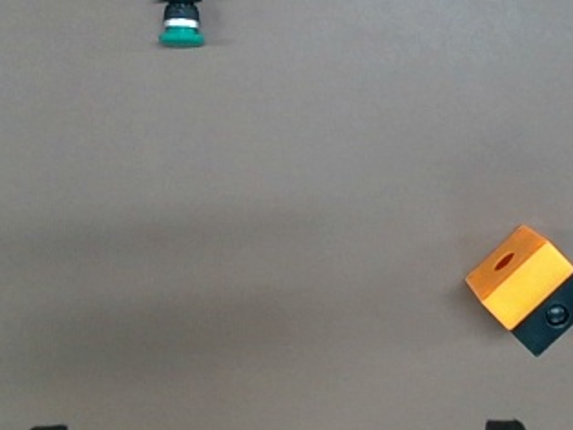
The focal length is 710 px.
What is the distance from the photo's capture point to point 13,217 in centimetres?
64.2

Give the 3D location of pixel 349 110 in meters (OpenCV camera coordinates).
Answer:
(0.055, -0.091, 0.607)

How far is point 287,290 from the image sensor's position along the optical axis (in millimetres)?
639

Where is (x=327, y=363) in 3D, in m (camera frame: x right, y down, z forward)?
(0.038, 0.134, 0.648)

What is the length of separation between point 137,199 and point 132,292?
0.085 meters

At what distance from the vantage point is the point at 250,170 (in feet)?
2.042

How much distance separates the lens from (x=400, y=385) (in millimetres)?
648

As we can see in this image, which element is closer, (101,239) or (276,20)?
(276,20)

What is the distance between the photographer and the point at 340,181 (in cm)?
61.9

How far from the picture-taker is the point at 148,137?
62.3cm

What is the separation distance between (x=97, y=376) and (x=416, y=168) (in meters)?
0.346

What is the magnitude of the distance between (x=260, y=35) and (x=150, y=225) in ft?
0.633

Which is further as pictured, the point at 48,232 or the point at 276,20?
the point at 48,232

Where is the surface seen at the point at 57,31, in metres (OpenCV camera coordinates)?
(-0.197, -0.159, 0.612)

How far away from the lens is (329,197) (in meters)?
0.622

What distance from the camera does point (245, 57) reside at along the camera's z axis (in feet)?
1.988

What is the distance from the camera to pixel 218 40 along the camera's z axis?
60.5 centimetres

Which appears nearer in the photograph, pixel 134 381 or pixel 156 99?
pixel 156 99

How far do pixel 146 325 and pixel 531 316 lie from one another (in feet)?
1.100

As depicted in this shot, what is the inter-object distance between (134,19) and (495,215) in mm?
358

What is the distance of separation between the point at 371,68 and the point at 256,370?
291mm
